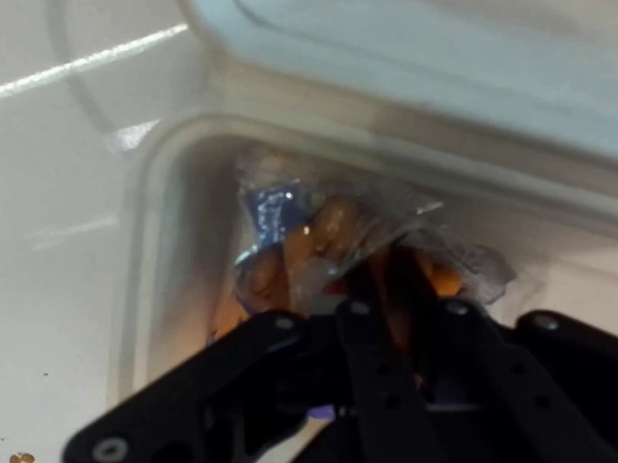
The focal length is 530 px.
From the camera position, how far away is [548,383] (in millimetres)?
95

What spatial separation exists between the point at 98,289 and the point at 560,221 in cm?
17.1

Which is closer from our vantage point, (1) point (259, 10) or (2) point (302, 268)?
(1) point (259, 10)

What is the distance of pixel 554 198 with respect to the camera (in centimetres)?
16.5

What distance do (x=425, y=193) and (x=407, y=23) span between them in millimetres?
52

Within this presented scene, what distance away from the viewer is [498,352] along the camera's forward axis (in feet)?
0.342

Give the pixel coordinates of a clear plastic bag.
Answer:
(274, 209)

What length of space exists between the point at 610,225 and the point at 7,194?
0.207 metres

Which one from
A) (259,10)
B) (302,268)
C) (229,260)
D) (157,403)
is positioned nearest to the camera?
(157,403)

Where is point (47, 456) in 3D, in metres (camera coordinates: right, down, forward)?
(-0.143, 0.123, 0.282)

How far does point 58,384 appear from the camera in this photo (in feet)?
0.817

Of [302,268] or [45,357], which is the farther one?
[45,357]

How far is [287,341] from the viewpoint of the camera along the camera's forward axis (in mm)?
113

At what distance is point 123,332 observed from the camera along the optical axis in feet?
0.735

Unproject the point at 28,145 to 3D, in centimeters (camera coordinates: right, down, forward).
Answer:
(-9.9, -3.1, 18.4)

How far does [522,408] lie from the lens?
0.089 m

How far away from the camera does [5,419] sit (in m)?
0.271

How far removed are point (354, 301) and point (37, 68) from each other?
12.7 cm
